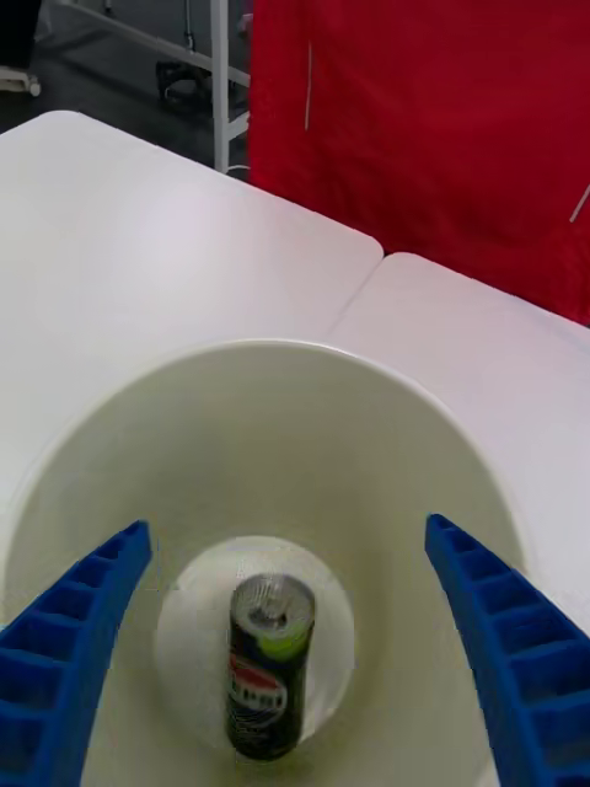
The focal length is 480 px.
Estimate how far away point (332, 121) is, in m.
0.631
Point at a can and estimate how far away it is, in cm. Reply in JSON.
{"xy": [268, 664], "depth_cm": 28.5}
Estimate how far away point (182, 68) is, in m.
2.467
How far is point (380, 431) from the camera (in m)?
0.262
